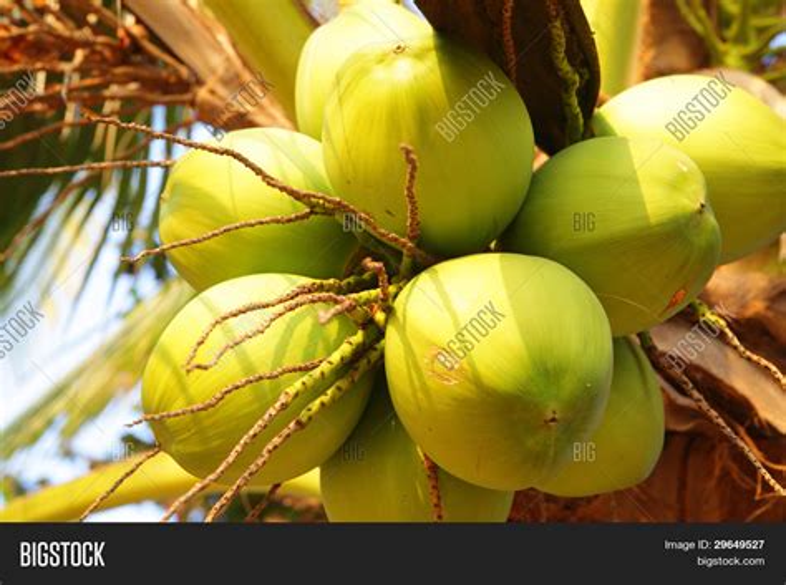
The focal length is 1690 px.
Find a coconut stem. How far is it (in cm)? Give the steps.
Pixel: (276, 184)
Edges: (87, 115), (435, 261)
Size in the image = sqrt((435 - 87)^2 + (261 - 115)^2) = 377 px
Actual size ≈ 32.3 cm
Depth = focal length * actual size / size in the image = 1690 * 32.3 / 377 = 144.8 cm
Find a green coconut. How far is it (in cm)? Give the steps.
Pixel: (498, 367)
Edges: (473, 256), (526, 486)
Size in the image = sqrt((526 - 473)^2 + (486 - 256)^2) = 236 px
Actual size ≈ 19.1 cm
Depth = focal length * actual size / size in the image = 1690 * 19.1 / 236 = 136.8 cm
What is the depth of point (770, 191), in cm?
155.8
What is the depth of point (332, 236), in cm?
155.7
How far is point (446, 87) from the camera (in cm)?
143.2
